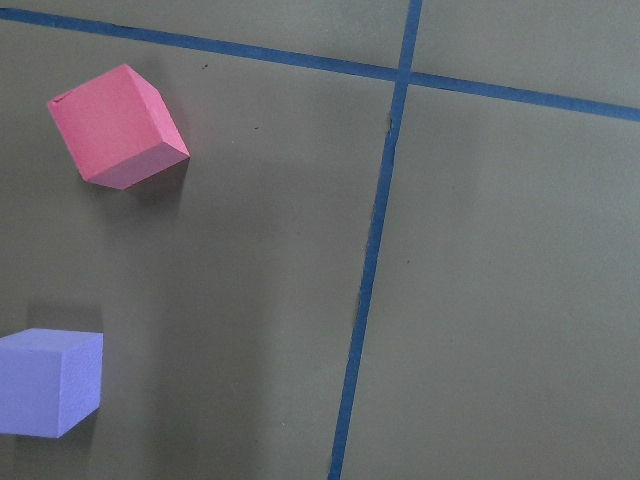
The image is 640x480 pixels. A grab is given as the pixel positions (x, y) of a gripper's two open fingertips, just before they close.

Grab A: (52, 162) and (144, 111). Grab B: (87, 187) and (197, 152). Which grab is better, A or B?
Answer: B

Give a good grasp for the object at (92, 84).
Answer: [[137, 190], [154, 70]]

